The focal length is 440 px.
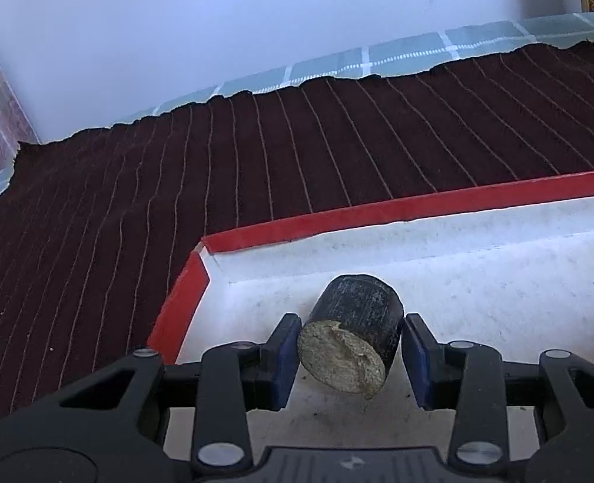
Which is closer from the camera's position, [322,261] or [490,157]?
[322,261]

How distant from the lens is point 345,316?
0.131 meters

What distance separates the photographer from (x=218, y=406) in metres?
0.078

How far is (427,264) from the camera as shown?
0.670 ft

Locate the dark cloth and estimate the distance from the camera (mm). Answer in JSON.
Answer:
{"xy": [179, 181], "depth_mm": 354}

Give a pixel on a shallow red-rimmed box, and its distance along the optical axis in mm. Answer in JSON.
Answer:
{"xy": [474, 201], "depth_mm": 187}

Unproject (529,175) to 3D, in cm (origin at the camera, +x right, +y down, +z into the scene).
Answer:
(13.6, -3.8, 23.1)

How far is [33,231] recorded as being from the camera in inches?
15.33

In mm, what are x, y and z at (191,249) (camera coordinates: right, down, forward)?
(-69, 6, 283)

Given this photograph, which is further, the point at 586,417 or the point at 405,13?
the point at 405,13

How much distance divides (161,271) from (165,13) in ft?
2.084

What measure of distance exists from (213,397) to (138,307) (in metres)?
0.194

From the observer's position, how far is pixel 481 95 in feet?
1.012

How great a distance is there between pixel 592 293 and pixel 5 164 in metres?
1.200

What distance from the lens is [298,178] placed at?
300 millimetres

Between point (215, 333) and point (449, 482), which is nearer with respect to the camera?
point (449, 482)

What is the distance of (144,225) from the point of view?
0.321m

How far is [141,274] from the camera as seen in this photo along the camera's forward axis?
0.279 metres

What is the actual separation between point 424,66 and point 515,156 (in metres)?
0.178

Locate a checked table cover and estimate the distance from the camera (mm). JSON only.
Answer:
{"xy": [415, 54], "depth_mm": 410}
